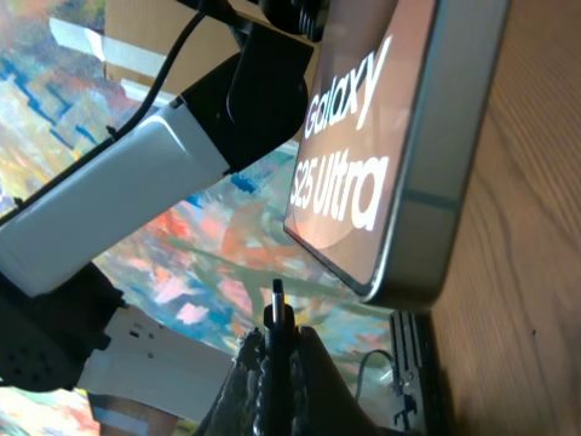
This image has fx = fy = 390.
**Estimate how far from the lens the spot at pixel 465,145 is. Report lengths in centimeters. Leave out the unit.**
4.5

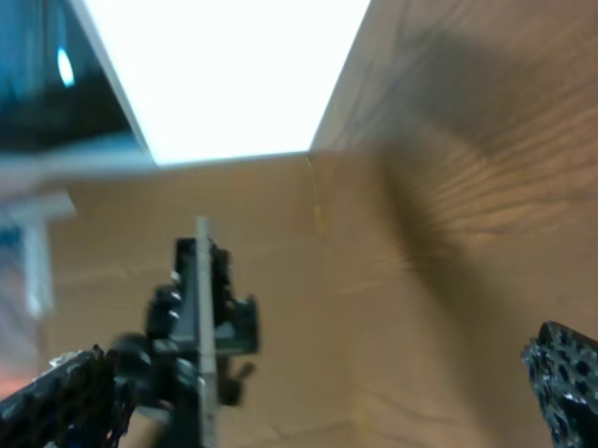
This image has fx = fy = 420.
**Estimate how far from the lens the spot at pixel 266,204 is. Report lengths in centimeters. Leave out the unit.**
95.2

